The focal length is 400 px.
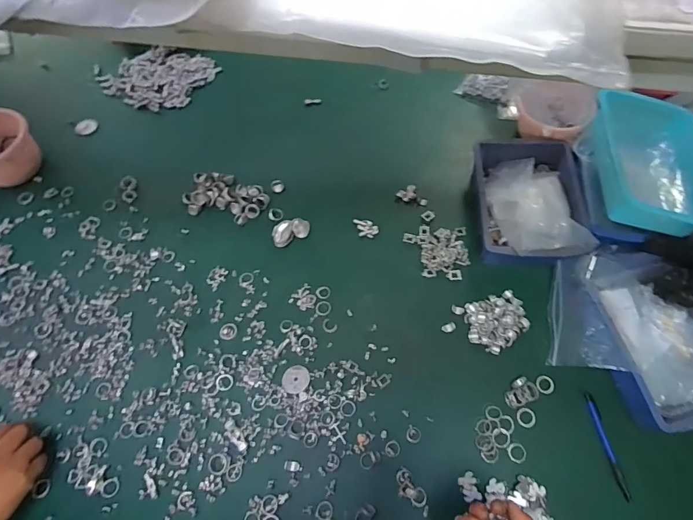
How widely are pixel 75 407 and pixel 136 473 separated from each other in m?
0.142

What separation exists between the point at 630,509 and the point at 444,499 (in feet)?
0.801

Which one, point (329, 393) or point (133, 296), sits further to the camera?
point (133, 296)

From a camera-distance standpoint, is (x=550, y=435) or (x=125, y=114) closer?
(x=550, y=435)

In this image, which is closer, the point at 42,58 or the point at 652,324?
the point at 652,324

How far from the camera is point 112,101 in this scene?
3.084 ft

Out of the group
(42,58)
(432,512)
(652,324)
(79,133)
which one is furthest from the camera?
(42,58)

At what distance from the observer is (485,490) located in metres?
0.525

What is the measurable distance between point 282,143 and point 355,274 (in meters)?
0.340

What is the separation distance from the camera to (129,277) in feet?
2.420

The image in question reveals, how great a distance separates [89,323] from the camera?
2.313ft

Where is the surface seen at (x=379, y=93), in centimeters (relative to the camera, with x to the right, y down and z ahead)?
(7.7, -37.2, 89.1)

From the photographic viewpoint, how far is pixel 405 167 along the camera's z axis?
78.9 cm

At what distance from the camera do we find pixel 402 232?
72.6 cm

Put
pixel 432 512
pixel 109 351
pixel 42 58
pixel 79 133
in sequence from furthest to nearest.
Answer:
1. pixel 42 58
2. pixel 79 133
3. pixel 109 351
4. pixel 432 512

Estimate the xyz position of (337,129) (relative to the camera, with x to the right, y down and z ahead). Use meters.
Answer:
(-0.014, -0.276, 0.856)

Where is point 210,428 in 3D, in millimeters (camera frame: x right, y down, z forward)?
(-193, 244, 609)

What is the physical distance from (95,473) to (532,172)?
2.706 feet

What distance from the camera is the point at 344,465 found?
1.848ft

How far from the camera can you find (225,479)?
575 mm

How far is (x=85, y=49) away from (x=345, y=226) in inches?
30.76

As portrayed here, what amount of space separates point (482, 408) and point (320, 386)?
0.802ft

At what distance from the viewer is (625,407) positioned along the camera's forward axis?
21.43 inches
